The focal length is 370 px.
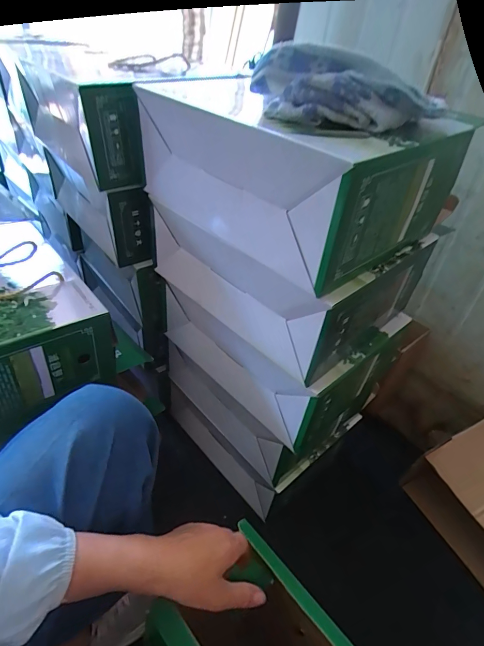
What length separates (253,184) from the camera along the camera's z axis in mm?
510

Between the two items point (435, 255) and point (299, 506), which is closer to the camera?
point (299, 506)

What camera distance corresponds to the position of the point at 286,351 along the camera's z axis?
0.50 m

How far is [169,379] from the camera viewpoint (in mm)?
847

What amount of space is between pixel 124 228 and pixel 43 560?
0.48 m

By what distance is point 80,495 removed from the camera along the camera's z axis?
1.113ft

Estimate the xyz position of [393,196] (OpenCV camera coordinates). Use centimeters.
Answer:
(15.6, -13.0, 38.4)

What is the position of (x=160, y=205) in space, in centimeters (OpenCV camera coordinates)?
(-12.7, -18.2, 57.6)

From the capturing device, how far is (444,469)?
724 millimetres

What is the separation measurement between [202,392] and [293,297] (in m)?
0.41

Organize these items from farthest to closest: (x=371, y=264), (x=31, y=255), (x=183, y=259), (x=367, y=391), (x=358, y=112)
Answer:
(x=367, y=391)
(x=31, y=255)
(x=183, y=259)
(x=371, y=264)
(x=358, y=112)

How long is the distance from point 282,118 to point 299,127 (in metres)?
0.02

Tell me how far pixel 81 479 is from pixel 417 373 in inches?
33.63

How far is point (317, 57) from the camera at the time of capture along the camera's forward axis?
1.267 ft

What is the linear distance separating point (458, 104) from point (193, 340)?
66.1cm

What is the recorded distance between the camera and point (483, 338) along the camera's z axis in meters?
0.82

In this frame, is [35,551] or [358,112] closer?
[35,551]

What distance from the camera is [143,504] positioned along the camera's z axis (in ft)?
1.35

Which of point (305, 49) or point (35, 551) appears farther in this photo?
point (305, 49)

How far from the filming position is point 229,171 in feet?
1.57

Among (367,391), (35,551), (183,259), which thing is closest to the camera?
(35,551)

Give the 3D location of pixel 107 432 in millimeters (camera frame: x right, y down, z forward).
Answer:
(-130, 106, 361)

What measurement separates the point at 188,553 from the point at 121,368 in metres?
0.39
